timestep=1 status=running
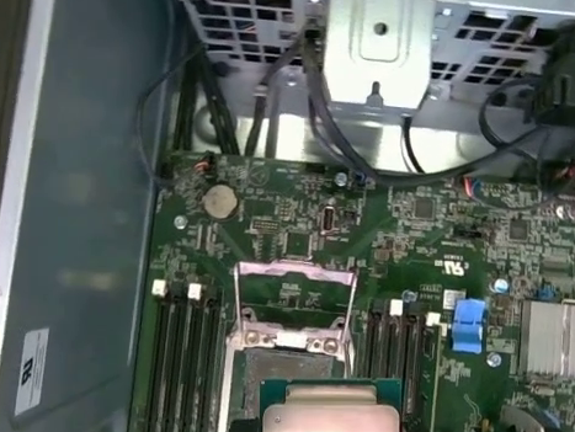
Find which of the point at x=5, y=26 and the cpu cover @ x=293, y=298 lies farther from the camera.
the cpu cover @ x=293, y=298
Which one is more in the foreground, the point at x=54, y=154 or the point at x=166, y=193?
the point at x=54, y=154
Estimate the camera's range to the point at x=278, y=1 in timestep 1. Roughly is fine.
25 centimetres
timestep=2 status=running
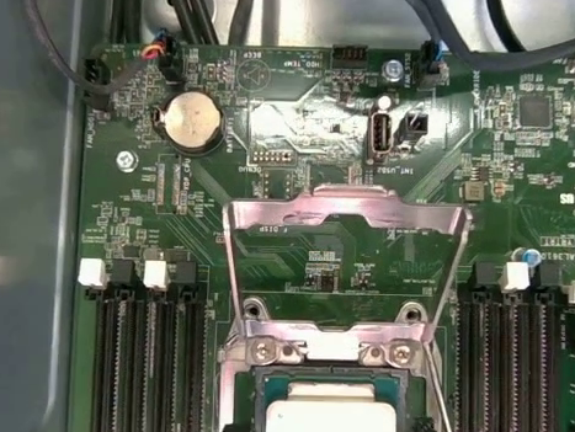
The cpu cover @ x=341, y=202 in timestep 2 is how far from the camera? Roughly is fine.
17 centimetres
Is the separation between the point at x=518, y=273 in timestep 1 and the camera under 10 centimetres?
no
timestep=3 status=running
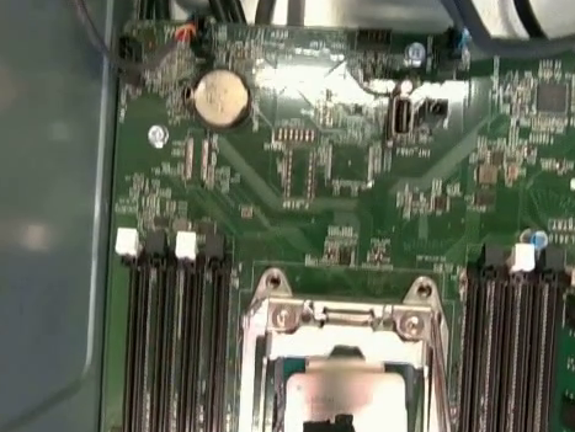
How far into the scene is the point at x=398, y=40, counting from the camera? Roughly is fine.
18 centimetres
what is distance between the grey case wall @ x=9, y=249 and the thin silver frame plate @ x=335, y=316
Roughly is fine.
10 centimetres
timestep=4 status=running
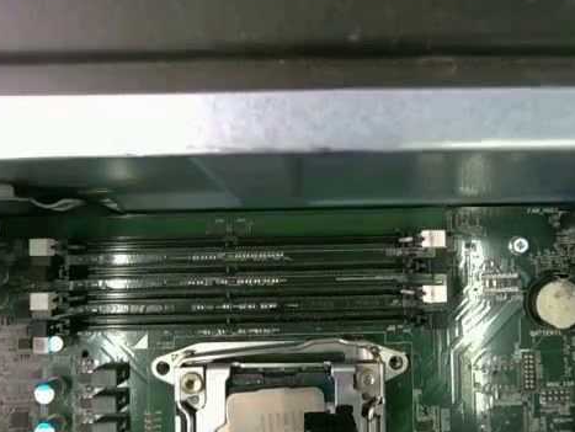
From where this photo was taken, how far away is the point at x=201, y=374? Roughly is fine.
19 centimetres
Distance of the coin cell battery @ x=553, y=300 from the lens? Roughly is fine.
19 centimetres
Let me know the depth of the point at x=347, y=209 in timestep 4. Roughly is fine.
19 centimetres
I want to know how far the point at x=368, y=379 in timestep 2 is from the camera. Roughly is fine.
16 centimetres
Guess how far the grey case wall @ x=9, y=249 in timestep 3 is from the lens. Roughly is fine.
13 centimetres
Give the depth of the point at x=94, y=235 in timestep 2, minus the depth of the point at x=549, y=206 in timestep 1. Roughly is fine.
-12 centimetres
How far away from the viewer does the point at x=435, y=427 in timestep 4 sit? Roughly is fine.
19 centimetres
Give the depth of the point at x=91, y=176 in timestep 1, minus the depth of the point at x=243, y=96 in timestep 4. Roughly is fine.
16 centimetres
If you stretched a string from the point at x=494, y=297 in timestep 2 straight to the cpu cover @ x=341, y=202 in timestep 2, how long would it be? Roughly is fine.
6 centimetres
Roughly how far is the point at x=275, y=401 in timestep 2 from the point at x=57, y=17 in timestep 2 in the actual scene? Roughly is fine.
14 centimetres
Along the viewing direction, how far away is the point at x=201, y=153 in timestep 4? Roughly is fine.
5 centimetres
